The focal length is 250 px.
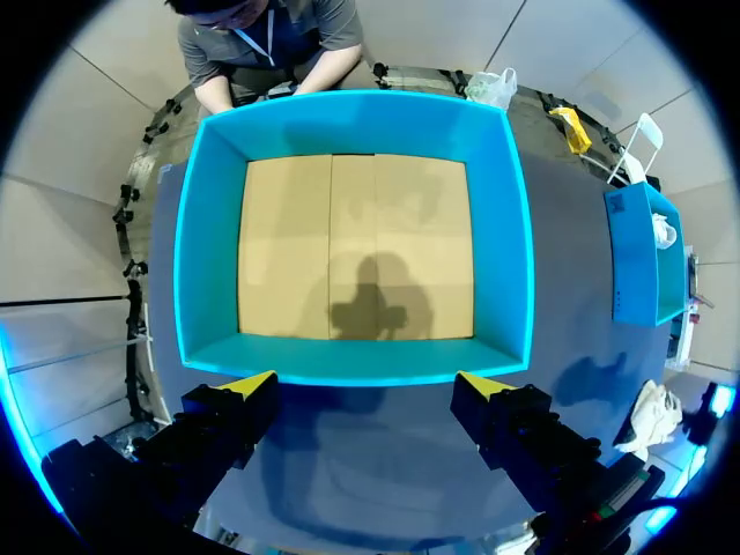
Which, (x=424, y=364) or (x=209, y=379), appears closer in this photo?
(x=424, y=364)

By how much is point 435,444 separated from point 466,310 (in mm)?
240

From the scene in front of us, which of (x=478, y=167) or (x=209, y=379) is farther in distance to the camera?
(x=209, y=379)

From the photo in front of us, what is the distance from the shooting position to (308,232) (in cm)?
33.8

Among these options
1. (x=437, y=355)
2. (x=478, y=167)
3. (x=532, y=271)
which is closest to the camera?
(x=532, y=271)

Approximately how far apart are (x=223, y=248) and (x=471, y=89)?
5.272 feet

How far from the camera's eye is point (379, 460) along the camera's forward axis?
34.4 cm

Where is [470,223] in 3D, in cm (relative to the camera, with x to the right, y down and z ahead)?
(15.5, -9.0, 34.1)

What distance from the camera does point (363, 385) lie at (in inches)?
8.02

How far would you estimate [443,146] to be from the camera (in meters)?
0.30

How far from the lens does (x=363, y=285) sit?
339 mm

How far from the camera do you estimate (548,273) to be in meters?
0.35

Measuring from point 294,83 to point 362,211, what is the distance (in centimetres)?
80.1

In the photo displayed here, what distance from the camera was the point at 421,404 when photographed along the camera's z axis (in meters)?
0.34

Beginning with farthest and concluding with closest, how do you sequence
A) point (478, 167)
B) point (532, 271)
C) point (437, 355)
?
1. point (478, 167)
2. point (437, 355)
3. point (532, 271)

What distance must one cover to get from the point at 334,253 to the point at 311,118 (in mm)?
187

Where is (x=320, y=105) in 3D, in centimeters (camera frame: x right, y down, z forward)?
(-5.3, -20.0, 21.9)

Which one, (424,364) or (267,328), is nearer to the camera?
(424,364)

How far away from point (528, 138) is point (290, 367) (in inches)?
70.22

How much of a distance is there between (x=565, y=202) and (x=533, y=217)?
4.39 inches

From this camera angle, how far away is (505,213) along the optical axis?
24.0 cm

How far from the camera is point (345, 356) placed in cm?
26.3

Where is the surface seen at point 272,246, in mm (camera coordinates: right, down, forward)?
(-140, -53, 338)
